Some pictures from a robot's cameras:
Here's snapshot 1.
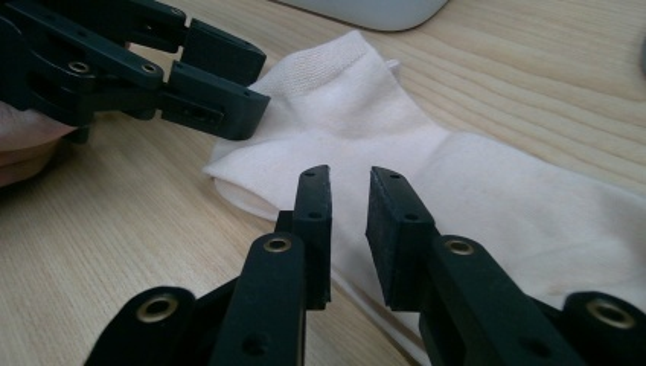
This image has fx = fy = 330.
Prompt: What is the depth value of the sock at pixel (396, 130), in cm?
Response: Roughly 14.9 cm

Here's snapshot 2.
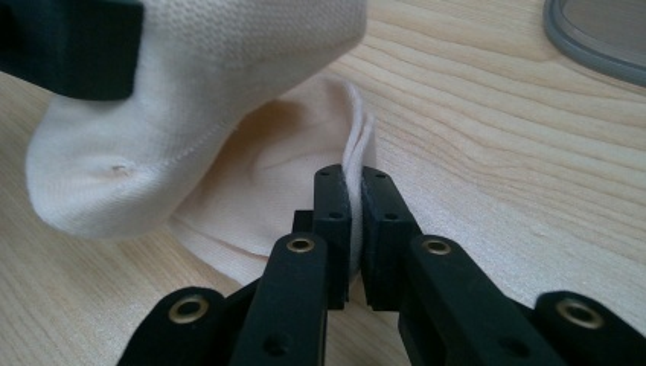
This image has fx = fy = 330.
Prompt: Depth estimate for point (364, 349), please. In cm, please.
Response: Roughly 9.4 cm

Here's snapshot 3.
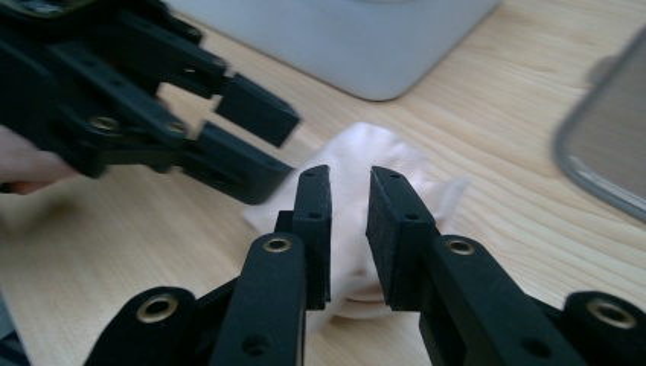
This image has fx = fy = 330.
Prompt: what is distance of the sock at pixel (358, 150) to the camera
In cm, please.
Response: Roughly 16.6 cm

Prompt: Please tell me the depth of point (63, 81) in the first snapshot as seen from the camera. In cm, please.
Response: Roughly 10.3 cm

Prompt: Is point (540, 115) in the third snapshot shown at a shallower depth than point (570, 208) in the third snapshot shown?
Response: Nope

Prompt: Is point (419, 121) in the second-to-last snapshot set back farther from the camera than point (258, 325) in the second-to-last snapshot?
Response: Yep

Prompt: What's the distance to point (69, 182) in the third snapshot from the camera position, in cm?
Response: Roughly 21.2 cm

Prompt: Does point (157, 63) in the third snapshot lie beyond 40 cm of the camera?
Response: Nope

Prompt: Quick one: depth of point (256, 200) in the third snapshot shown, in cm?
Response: Roughly 13.8 cm

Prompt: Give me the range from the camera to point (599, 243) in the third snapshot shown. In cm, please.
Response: Roughly 17.0 cm

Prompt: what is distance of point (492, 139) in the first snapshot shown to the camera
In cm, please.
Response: Roughly 14.5 cm

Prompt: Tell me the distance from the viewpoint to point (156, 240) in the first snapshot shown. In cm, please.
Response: Roughly 14.4 cm

